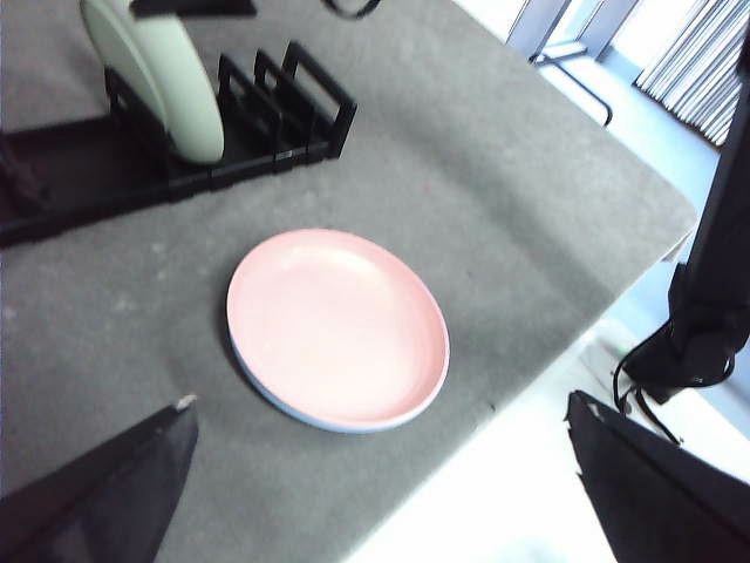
Question: Which horizontal direction does the pink plate located at [333, 324] take toward the green plate located at [163, 72] in this image, right or left?
Answer: left

Question: On the screen, to get to the green plate located at [163, 72], which vertical direction does the pink plate located at [333, 324] need to take?
Answer: up

